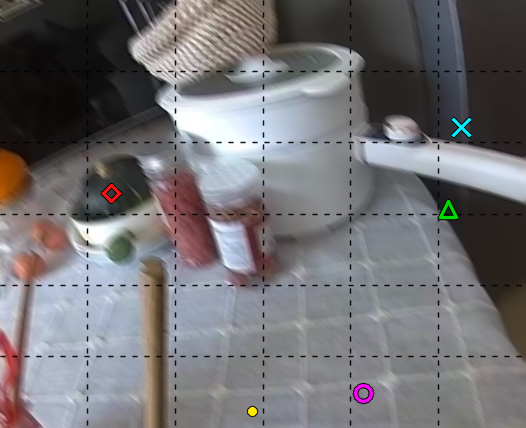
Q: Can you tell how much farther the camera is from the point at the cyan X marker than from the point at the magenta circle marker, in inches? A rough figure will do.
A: In this image, the point at the cyan X marker is behind the point at the magenta circle marker by roughly 8 in.
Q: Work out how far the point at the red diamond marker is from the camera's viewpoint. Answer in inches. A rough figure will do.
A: The point at the red diamond marker sits 20 in from the camera.
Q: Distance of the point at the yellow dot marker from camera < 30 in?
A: yes
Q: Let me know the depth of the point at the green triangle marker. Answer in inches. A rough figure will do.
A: The z-distance from the camera to the point at the green triangle marker is 23 in.
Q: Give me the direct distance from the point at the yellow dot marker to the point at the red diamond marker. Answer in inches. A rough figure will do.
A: In the real scene, the point at the yellow dot marker and the point at the red diamond marker are separated by 12 in, point to point.
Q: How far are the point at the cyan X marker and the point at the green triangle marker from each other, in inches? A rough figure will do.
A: The distance separating the point at the cyan X marker and the point at the green triangle marker is roughly 5 in.
